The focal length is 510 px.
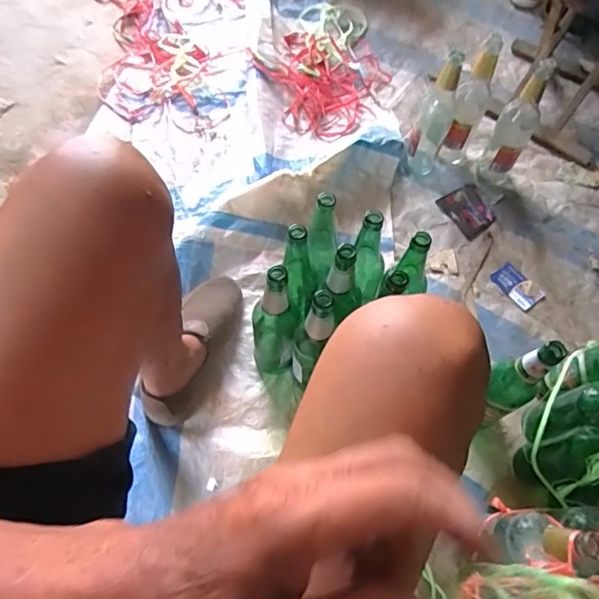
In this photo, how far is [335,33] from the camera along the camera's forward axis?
1331 mm

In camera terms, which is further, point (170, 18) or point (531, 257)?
point (170, 18)

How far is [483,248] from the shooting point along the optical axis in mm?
1028

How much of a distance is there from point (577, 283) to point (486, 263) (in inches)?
7.11

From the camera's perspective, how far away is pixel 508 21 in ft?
4.85

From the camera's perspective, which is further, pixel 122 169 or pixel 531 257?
pixel 531 257

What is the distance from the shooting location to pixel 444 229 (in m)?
1.05

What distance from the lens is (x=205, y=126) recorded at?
1.19 m

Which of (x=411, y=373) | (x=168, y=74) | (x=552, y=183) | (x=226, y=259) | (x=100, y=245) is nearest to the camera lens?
(x=411, y=373)

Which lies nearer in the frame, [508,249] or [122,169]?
[122,169]

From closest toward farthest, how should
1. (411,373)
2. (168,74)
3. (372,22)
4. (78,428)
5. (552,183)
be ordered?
(411,373) < (78,428) < (552,183) < (168,74) < (372,22)

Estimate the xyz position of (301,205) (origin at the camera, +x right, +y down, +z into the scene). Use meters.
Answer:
(0.004, -0.186, 1.023)

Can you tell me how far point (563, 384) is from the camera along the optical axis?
77.8cm

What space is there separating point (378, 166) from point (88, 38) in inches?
38.55

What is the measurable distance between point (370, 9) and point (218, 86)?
548 millimetres

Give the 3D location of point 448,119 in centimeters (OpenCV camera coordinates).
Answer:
(29.9, -36.0, 103.7)

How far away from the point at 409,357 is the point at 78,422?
0.997 feet

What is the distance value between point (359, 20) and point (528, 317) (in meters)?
0.94

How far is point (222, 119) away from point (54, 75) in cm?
50.4

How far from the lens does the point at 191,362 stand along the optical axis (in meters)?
0.76

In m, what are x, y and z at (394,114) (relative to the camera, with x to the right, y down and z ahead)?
(0.222, -0.432, 1.208)

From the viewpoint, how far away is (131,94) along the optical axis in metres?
1.24

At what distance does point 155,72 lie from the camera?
1.28 meters
